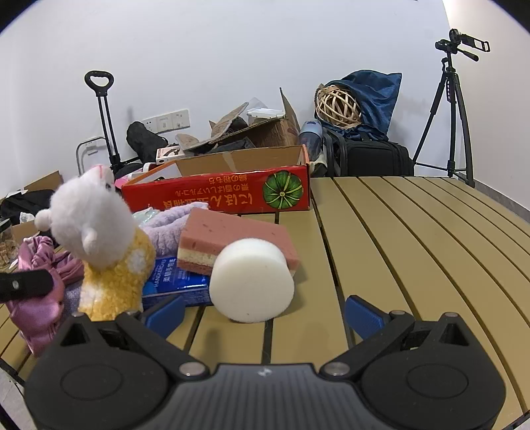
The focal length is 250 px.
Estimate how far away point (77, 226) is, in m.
0.11
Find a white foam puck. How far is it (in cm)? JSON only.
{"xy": [251, 281], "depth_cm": 16.8}
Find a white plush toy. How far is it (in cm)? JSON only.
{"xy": [89, 220], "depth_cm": 11.5}
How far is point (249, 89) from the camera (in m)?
0.95
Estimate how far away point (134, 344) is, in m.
0.07
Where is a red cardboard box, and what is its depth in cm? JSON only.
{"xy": [260, 179], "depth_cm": 35.0}
